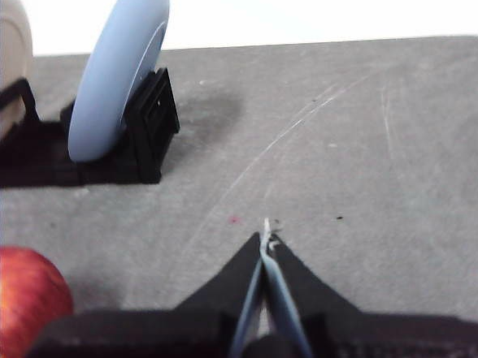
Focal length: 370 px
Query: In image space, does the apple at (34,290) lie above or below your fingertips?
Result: below
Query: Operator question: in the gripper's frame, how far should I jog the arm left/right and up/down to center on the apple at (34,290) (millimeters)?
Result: left: 121 mm, then down: 56 mm
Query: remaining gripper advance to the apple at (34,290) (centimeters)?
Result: approx. 4.3 cm
